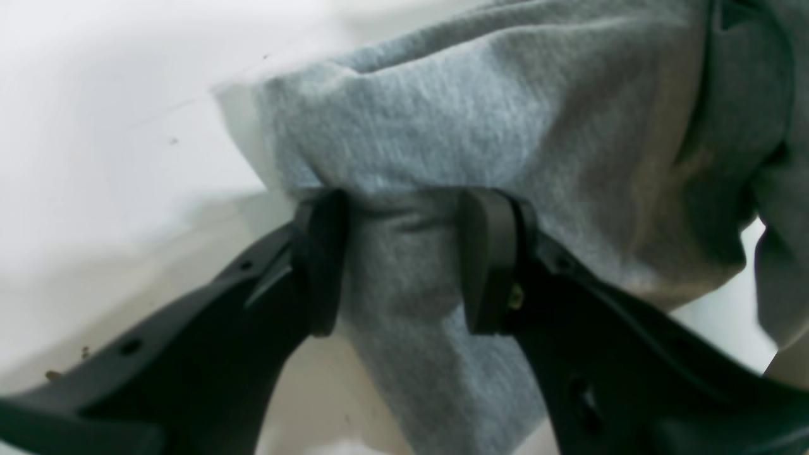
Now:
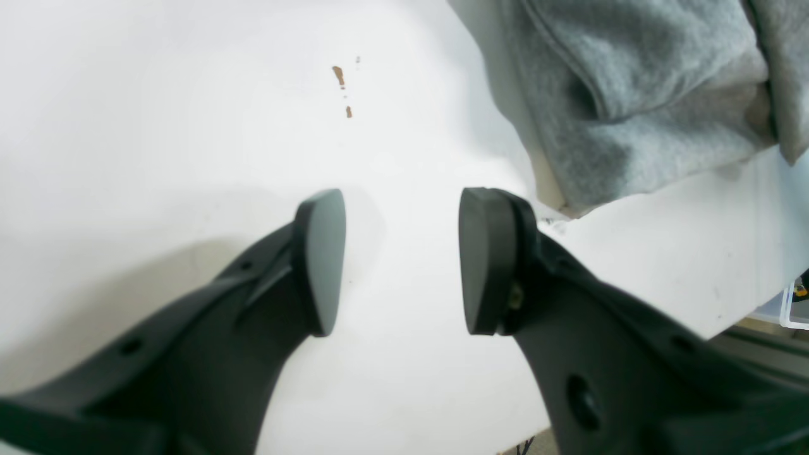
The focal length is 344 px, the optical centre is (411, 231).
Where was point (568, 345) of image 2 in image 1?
on the gripper
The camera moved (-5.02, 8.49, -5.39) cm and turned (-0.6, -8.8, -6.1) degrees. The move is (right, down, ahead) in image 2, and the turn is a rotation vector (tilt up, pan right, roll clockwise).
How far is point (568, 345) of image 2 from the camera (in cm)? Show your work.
In image 1: it moves with the camera, so can't triangulate
Estimated depth ≈ 7.3 cm
